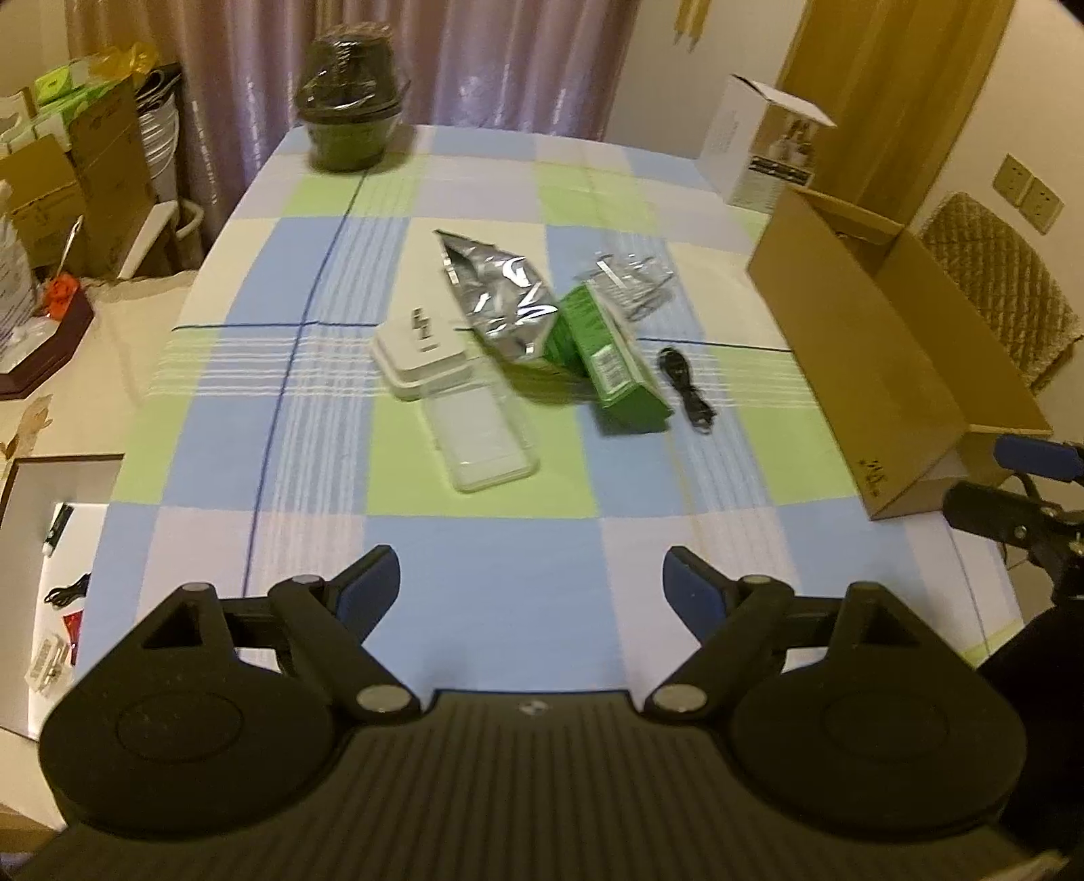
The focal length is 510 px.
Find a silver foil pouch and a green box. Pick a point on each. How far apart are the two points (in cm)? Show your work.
Silver foil pouch: pixel (506, 301), depth ≈ 38.7 cm
Green box: pixel (622, 380), depth ≈ 33.7 cm
Difference in the image plane ≈ 10.6 cm
Depth difference = 38.7 − 33.7 = 5.0 cm
Straight-line distance = √(difference in the image plane² + depth difference²) = √(10.6² + 5.0²) = 11.7 cm
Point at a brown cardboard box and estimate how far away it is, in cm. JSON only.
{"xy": [912, 380], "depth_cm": 31.1}
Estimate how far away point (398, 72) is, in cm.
48.4
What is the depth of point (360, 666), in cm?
6.8
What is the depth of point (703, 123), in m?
0.882
